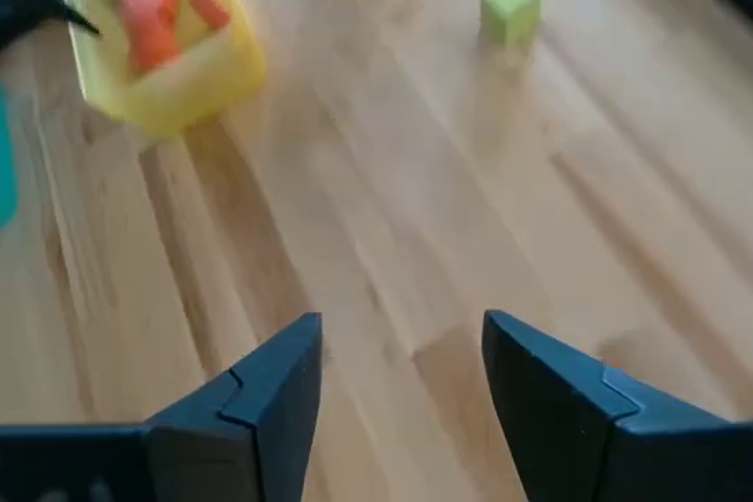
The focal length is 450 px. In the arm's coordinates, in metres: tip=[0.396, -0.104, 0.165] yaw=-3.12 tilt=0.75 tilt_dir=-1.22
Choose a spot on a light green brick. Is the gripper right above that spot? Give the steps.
Light green brick: pixel (515, 34)
Spot straight below the gripper: (464, 378)
Gap right in the picture ≈ 0.051 m
Gap up in the picture ≈ 0.223 m
Picture right, in the arm's axes = (cos(yaw), sin(yaw)) = (cos(-3.12), sin(-3.12)) = (-1.000, -0.022)
Picture up, in the arm's axes = (-sin(yaw), cos(yaw)) = (0.022, -1.000)
Move = gap right × picture right + gap up × picture up = 0.051 × (-1.000, -0.022) + 0.223 × (0.022, -1.000) = (-0.046, -0.224) m
Target = tip + move = (0.396, -0.104) + (-0.046, -0.224) = (0.350, -0.328) m
Distance to move = √((-0.046)² + (-0.224)²) = 0.229 m
Lined up (within 0.02 m)? 0.229 ≥ 0.02, so no
